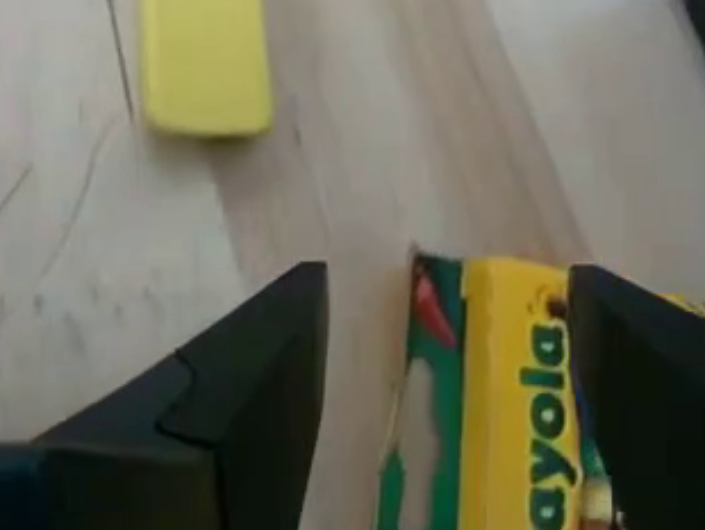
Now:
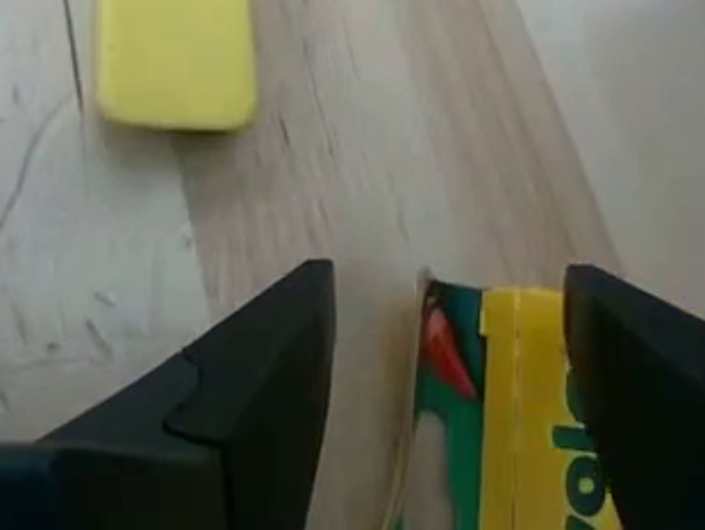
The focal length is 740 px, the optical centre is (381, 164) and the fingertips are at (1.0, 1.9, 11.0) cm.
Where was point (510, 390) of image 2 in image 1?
[486, 342]
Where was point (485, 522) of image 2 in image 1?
[466, 449]
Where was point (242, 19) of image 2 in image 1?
[259, 44]
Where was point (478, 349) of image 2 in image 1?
[459, 309]
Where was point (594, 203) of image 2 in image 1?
[561, 186]
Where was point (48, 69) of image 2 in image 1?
[105, 89]
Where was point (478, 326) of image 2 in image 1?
[459, 290]
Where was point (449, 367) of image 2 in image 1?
[435, 323]
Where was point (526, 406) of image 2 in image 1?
[499, 354]
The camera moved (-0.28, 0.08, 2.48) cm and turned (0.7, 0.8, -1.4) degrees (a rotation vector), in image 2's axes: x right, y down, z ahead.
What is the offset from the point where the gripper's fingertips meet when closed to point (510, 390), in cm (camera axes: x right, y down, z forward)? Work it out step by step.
Same point in image 1: (486, 342)
Lens distortion: small
Without the rotation = (486, 342) rotated by (-0.7, -0.8, 1.4) degrees = (471, 354)
Shift in x = 471 − 510 = -39 px
Pixels from centre = 471 − 381 = 90 px
Depth = (focal length × move right − pixels from centre × move ahead) / shift = (740 × (-0.28) − 90 × 2.48) / (-39) = (-207.2 − 223.2) / (-39) = -430.4 / (-39) = 11.0 cm
Right of the camera = (x − centre x) × depth / focal length = (510 − 381) × 11.0 / 740 = 1.9 cm
Down from the camera = (y − centre y) × depth / focal length = (390 − 164) × 11.0 / 740 = 3.4 cm
From the fingertips = (right, down, depth) − fingertips = (1.9, 3.4, 11.0) − (1.0, 1.9, 11.0) = (0.9, 1.5, 0.0) cm
Between the fingers? maybe
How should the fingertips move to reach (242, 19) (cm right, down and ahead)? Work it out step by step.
Same point in image 1: (259, 44)
Lens distortion: small
Without the rotation = (259, 44) rotated by (-0.7, -0.8, 1.4) degrees = (251, 50)
Shift in y = 50 − 19 = 31 px
Pixels from centre = 50 − 164 = -114 px
Depth = (focal length × move down − pixels from centre × move ahead) / shift = (740 × 0.08 − (-114) × 2.48) / 31 = (59.2 − (-282.72)) / 31 = 341.92 / 31 = 11.0 cm
Right of the camera = (x − centre x) × depth / focal length = (242 − 381) × 11.0 / 740 = -2.1 cm
Down from the camera = (y − centre y) × depth / focal length = (19 − 164) × 11.0 / 740 = -2.2 cm
From the fingertips = (right, down, depth) − fingertips = (-2.1, -2.2, 11.0) − (1.0, 1.9, 11.0) = (-3.1, -4.1, 0.0) cm
Between the fingers? no
